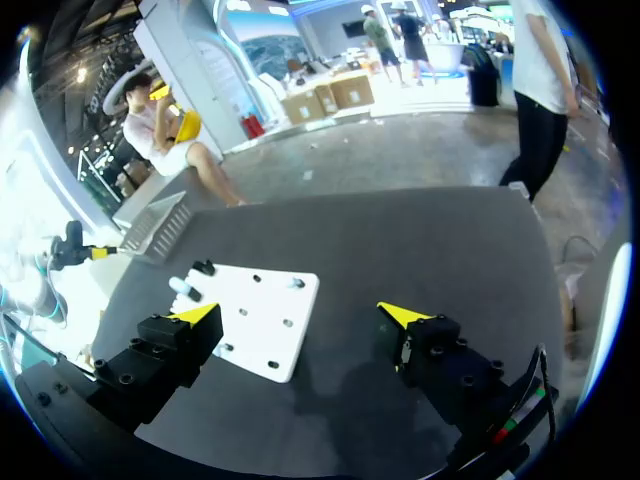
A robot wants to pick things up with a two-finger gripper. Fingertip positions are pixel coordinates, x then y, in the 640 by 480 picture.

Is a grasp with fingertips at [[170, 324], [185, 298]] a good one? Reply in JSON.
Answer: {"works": false, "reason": "finger_hits_object"}

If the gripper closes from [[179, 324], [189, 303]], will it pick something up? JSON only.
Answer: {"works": false, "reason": "misses"}

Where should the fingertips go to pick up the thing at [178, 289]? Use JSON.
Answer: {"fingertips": [[182, 301], [192, 281]]}

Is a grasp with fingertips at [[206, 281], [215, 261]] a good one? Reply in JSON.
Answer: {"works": true}

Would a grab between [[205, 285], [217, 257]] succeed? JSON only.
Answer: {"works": true}

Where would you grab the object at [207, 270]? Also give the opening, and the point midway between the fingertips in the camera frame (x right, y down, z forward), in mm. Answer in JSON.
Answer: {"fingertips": [[200, 281], [215, 261]], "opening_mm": 52, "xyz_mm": [-199, 76, 385]}

